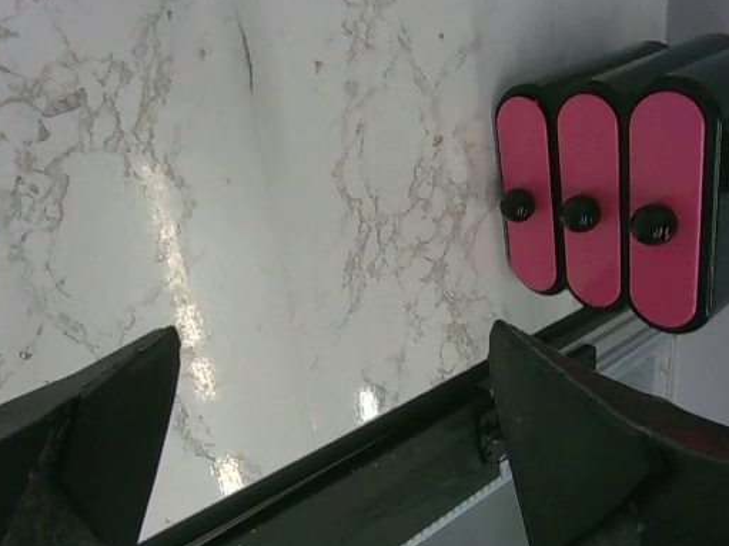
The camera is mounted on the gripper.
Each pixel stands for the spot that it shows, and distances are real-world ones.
1. Tell me how far it is between the point at (x=293, y=399) and the point at (x=143, y=405).
Just about 0.33 metres.
2. Tell me how far it is between the point at (x=395, y=223) and the point at (x=641, y=126).
Just about 0.19 metres.
3. Tell me how far it is between the point at (x=89, y=101) and the point at (x=397, y=258).
Just about 0.26 metres.
4. What's the z-distance of the point at (x=40, y=349) from the camera?
Depth: 0.32 metres.
5. In terms of distance from the camera, by what margin does the point at (x=641, y=126) exceed the point at (x=89, y=101)?
The point at (x=641, y=126) sits 0.09 metres further back.
6. What is the depth value of the point at (x=293, y=399)?
It's 0.44 metres away.
7. How far does the camera sit from the point at (x=397, y=258)?
The camera is 0.47 metres from the point at (x=397, y=258).
